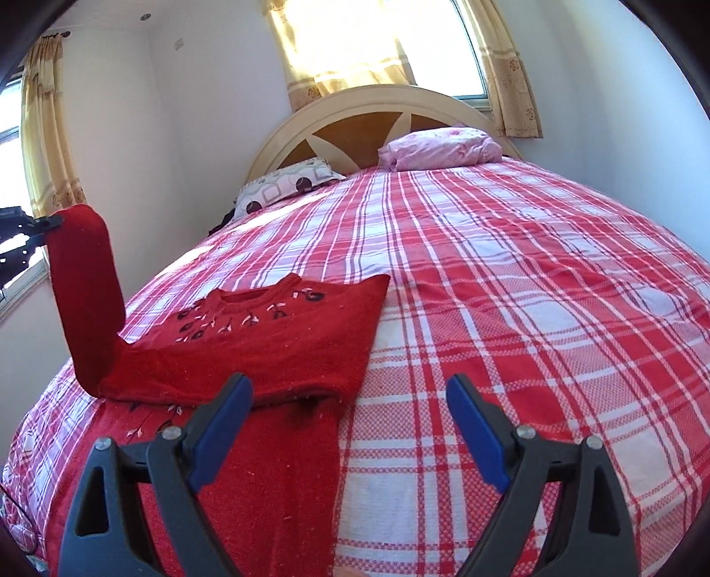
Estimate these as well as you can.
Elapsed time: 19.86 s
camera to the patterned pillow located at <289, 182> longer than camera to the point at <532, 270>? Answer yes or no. Yes.
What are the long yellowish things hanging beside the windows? They are curtains.
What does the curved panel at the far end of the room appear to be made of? It looks like it is made of wood.
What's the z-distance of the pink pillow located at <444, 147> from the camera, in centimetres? 96.6 centimeters.
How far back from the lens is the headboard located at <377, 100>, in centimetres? 121.2 centimeters.
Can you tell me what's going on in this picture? A red long-sleeved garment is spread on a plaid-covered bed in a bright bedroom, with one sleeve held up by a dark gripper at the left and another gripper's blue-padded fingers in the foreground.
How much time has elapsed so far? 19.86 seconds
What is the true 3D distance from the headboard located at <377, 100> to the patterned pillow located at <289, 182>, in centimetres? 72.1 centimeters.
